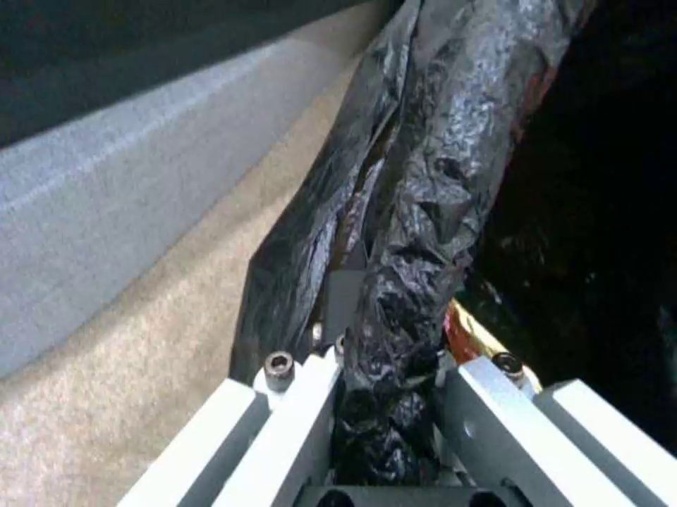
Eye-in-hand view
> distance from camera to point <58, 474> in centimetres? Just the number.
35.6
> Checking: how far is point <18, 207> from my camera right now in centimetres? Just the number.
29.4
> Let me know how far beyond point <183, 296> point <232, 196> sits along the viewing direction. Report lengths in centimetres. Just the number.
9.7
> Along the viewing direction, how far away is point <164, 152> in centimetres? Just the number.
39.9
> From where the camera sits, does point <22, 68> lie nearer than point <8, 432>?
Yes
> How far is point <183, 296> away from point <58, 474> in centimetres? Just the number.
19.3
